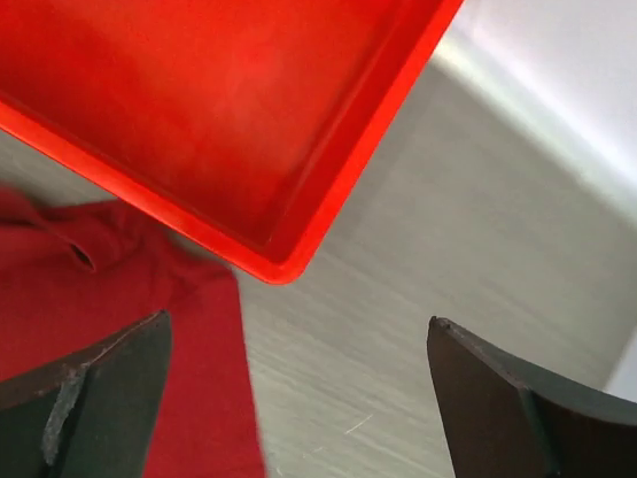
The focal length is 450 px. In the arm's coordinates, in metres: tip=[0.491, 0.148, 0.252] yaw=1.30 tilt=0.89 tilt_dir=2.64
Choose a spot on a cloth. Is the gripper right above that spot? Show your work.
Cloth: pixel (48, 280)
Spot straight below the gripper: (230, 286)
Gap right in the image ≈ -0.131 m
Gap up in the image ≈ 0.005 m
Image right, in the arm's axes = (cos(yaw), sin(yaw)) = (cos(1.30), sin(1.30)) = (0.267, 0.964)
Image up, in the arm's axes = (-sin(yaw), cos(yaw)) = (-0.964, 0.267)
Move = gap right × image right + gap up × image up = -0.131 × (0.267, 0.964) + 0.005 × (-0.964, 0.267) = (-0.040, -0.125) m
Target = tip + move = (0.491, 0.148) + (-0.040, -0.125) = (0.451, 0.023) m
Distance to move = √((-0.040)² + (-0.125)²) = 0.131 m
Lined up (within 0.02 m)? 0.131 ≥ 0.02, so no
